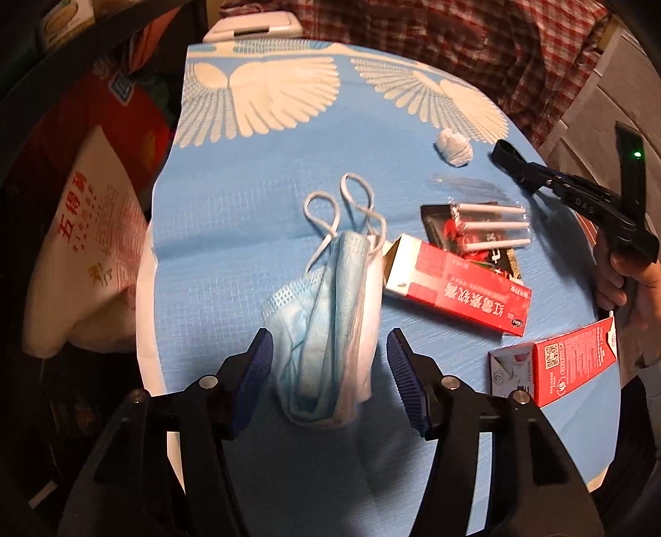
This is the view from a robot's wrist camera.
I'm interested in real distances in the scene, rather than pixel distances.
Question: How far is the point at (277, 454) located from the point at (525, 205)?
Answer: 31.4cm

Question: How far is the point at (477, 356) located from the point at (371, 151)?
Answer: 18.0cm

Question: How far is the point at (529, 324) located from the point at (208, 245)?
Answer: 24.4cm

Question: The point at (150, 134) or the point at (208, 245): which one is nearer the camera?
Answer: the point at (208, 245)

Question: how much deeper in the frame is the point at (371, 151) than the point at (277, 454)
Answer: 9.3cm

Question: Please verify whether the lens is less than 25cm from the point at (529, 324). Yes or no?
Answer: yes

